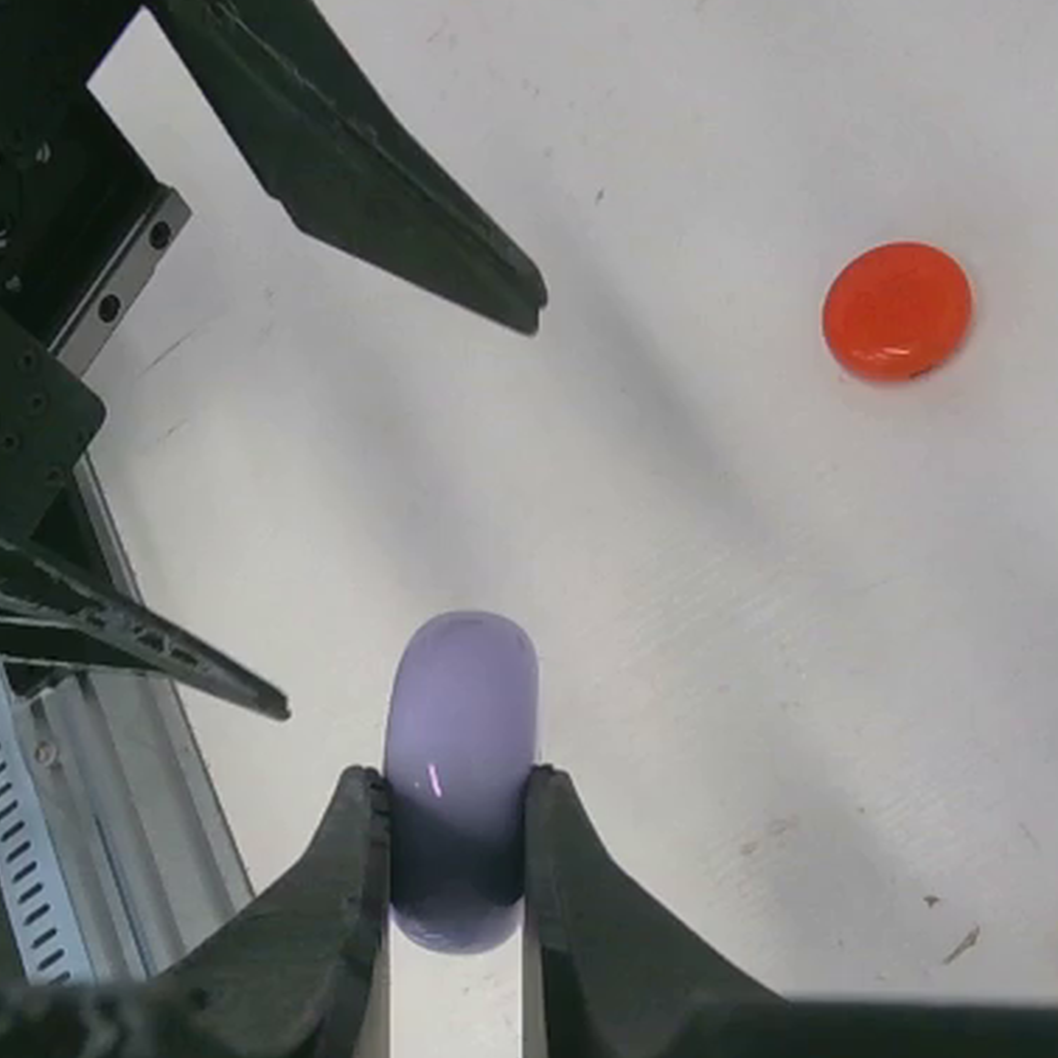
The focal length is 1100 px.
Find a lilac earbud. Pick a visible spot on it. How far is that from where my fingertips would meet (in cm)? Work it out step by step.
Where the fingertips would meet: pixel (465, 789), depth: about 14.9 cm
Lilac earbud: pixel (461, 736), depth: about 13.8 cm
Ahead = object depth - fingertip depth = 13.8 - 14.9 = -1.1 cm
Right of the fingertips: about 0.0 cm
Down from the fingertips: about -0.8 cm
Straight-line distance = sqrt(ahead^2 + right^2 + down^2) = sqrt((-1.1)^2 + 0.0^2 + (-0.8)^2) = 1.4 cm
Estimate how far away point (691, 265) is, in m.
0.430
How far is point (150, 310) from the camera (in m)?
0.551
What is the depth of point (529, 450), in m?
0.445
